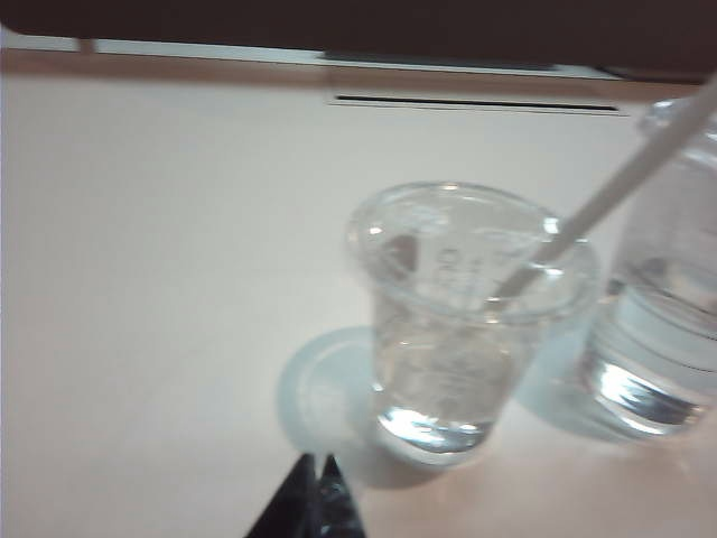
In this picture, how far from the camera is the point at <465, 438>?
Somewhere near 22.6 cm.
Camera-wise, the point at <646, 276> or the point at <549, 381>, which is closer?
The point at <646, 276> is the nearer one.
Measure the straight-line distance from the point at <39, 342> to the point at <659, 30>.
Roughly 87.1 cm.
